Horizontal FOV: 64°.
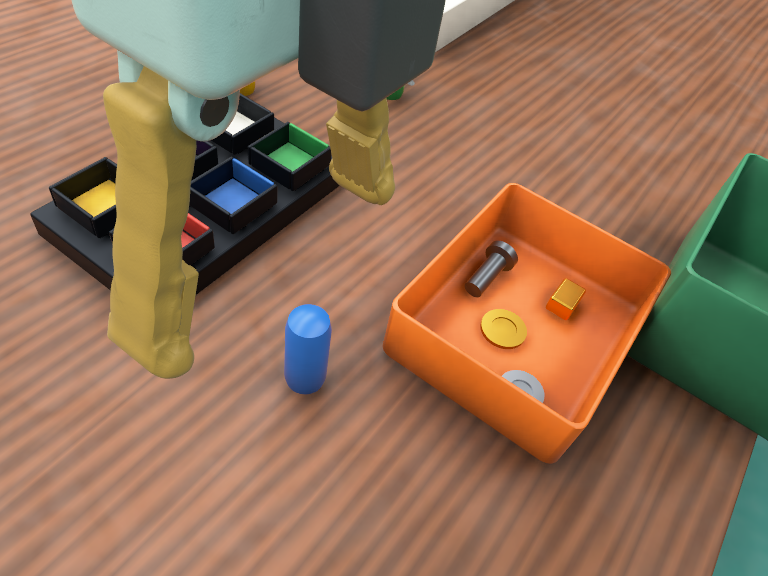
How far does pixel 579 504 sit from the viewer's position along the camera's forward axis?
1.163 feet

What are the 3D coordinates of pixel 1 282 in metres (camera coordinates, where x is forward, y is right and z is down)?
(0.398, -0.249, -0.004)

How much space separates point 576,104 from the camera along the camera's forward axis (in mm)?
631

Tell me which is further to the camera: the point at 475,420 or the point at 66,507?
the point at 475,420

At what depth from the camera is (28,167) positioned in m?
0.468

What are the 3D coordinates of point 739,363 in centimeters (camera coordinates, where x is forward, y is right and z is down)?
(37.6, 21.8, 4.6)

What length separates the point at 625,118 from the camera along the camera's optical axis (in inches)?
24.65

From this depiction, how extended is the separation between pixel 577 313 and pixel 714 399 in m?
0.103

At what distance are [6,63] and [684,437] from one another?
0.626m

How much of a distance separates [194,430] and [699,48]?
2.423 ft

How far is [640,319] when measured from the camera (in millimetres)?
386

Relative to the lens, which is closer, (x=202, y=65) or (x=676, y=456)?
(x=202, y=65)

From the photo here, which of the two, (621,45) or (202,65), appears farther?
(621,45)

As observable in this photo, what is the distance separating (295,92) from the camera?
1.894ft

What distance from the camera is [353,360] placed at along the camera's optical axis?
0.396 metres

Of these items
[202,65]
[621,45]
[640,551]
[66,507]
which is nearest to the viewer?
[202,65]

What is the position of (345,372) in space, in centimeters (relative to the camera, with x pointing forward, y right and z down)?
(39.0, -2.5, 5.4)

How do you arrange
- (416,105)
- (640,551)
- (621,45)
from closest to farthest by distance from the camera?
(640,551) → (416,105) → (621,45)

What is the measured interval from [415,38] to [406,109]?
453 mm

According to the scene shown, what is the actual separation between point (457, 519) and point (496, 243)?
197 mm

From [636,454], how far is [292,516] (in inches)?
8.40

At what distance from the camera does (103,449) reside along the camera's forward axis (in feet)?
1.108

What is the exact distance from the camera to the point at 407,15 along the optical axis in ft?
0.446
